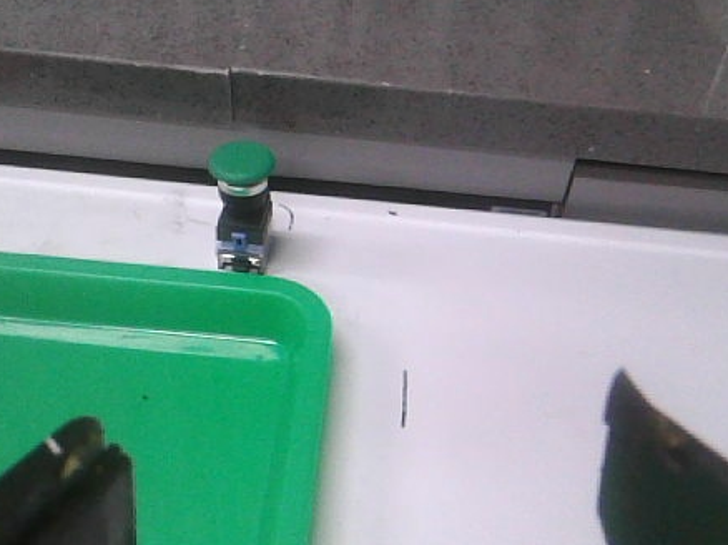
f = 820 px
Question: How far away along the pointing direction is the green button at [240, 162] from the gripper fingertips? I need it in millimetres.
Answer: Approximately 358mm.

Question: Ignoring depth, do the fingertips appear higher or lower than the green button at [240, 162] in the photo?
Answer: Lower.

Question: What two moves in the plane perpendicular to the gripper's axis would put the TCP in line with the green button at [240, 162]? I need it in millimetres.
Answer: Left 65mm, down 48mm.

